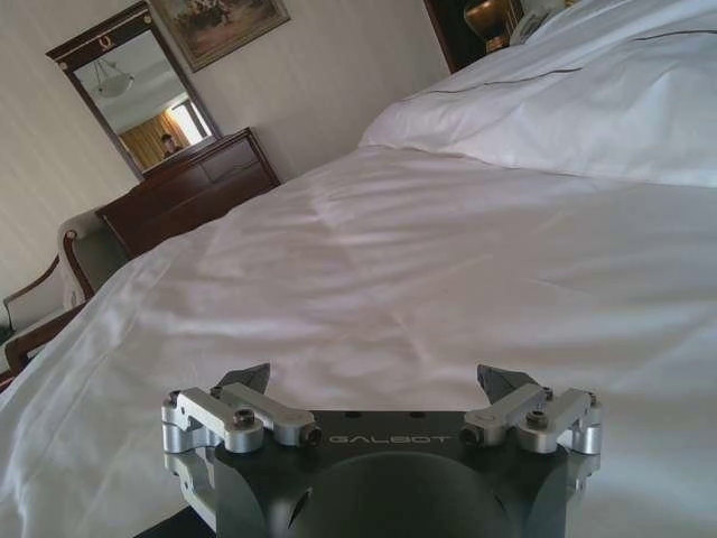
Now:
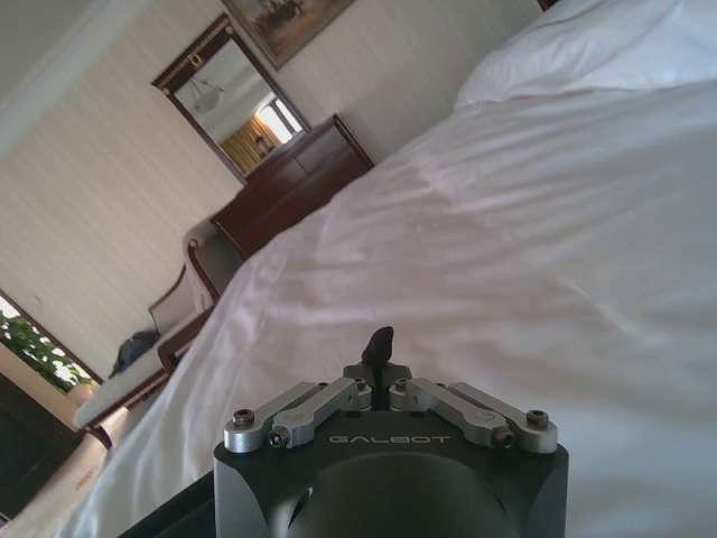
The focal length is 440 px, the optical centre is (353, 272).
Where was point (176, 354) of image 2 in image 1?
[29, 354]
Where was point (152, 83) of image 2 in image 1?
[49, 54]
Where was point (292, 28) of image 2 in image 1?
[216, 34]
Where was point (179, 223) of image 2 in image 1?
[58, 210]
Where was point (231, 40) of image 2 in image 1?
[148, 31]
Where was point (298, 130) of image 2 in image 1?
[209, 135]
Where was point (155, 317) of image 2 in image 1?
[10, 311]
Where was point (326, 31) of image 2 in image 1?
[251, 46]
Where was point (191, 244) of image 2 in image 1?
[68, 235]
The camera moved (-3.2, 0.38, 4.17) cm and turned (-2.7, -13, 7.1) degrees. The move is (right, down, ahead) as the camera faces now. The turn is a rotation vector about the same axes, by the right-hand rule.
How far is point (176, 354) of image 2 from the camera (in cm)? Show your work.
Match in image 1: (29, 354)
Lens distortion: small
Without the rotation = (29, 354) rotated by (2.7, 13, -7.1) degrees = (174, 353)
Disparity in x = 174 - 176 = -2 px, too small to triangulate
Depth ~ 180.1 cm
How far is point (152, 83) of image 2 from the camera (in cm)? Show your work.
Match in image 1: (49, 54)
Lens distortion: small
Without the rotation = (49, 54) rotated by (2.7, 13, -7.1) degrees = (152, 86)
Disparity in y = 86 - 83 = 3 px, too small to triangulate
Depth ~ 317.8 cm
